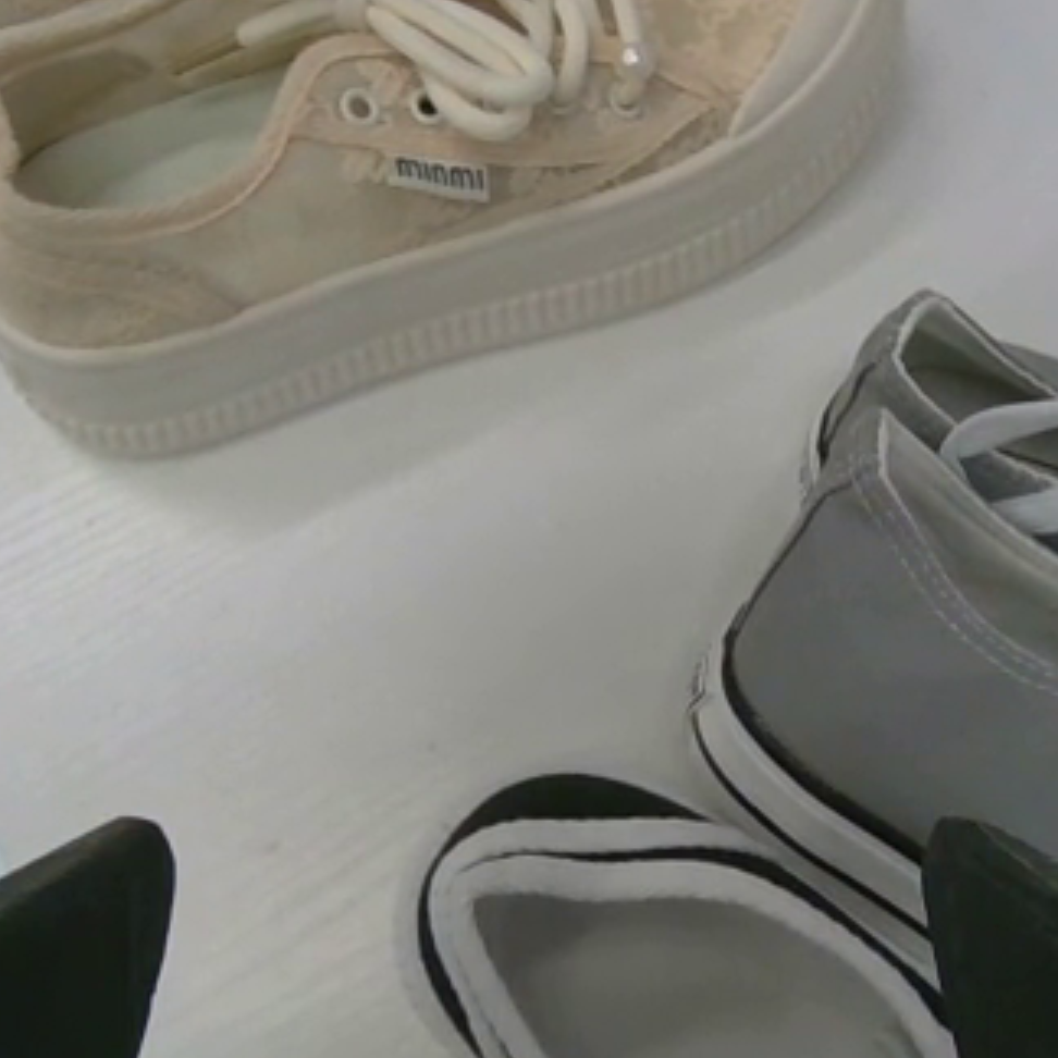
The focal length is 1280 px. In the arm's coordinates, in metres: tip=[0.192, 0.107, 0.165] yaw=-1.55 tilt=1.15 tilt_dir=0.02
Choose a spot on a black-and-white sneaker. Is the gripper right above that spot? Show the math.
Black-and-white sneaker: at (687, 1017)
Where the gripper would land: (545, 955)
Gap right in the picture ≈ 0.032 m
Gap up in the picture ≈ -0.014 m
Picture right, in the arm's axes = (cos(yaw), sin(yaw)) = (cos(-1.55), sin(-1.55)) = (0.021, -1.000)
Picture up, in the arm's axes = (-sin(yaw), cos(yaw)) = (1.000, 0.021)
Move = gap right × picture right + gap up × picture up = 0.032 × (0.021, -1.000) + (-0.014) × (1.000, 0.021) = (-0.013, -0.032) m
Goal = tip + move = (0.192, 0.107) + (-0.013, -0.032) = (0.179, 0.075) m
Length of the move = √((-0.013)² + (-0.032)²) = 0.035 m
Lined up (within 0.02 m)? 0.035 ≥ 0.02, so no
